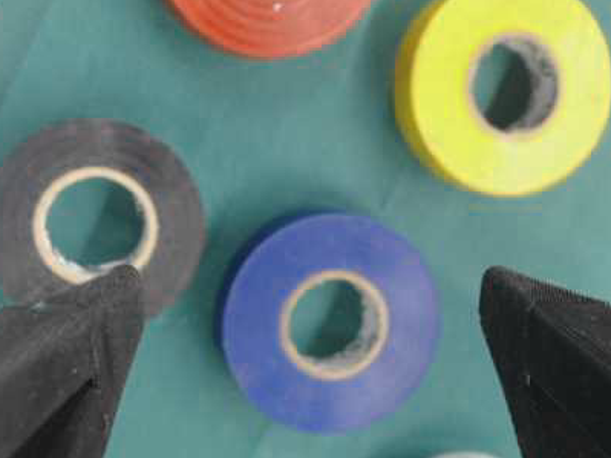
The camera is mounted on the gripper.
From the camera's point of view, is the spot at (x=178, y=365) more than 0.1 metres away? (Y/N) Y
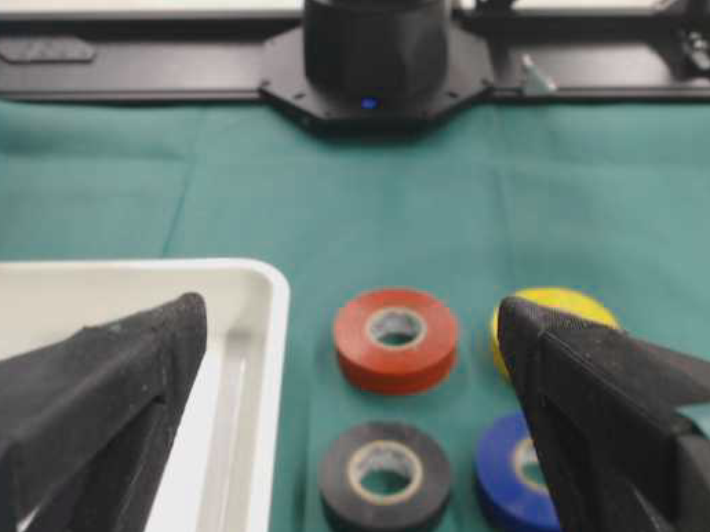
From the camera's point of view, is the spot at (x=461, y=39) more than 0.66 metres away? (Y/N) Y
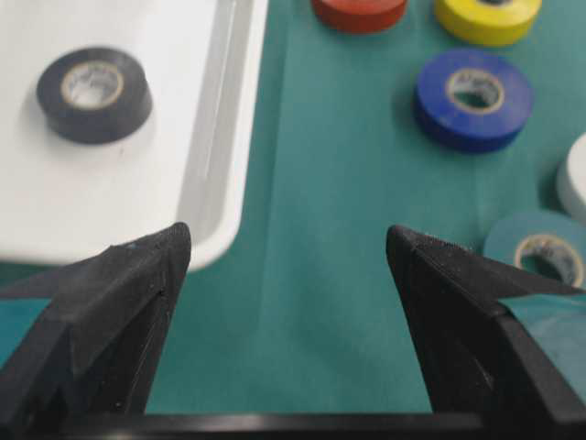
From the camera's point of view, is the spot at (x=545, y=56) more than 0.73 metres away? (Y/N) N
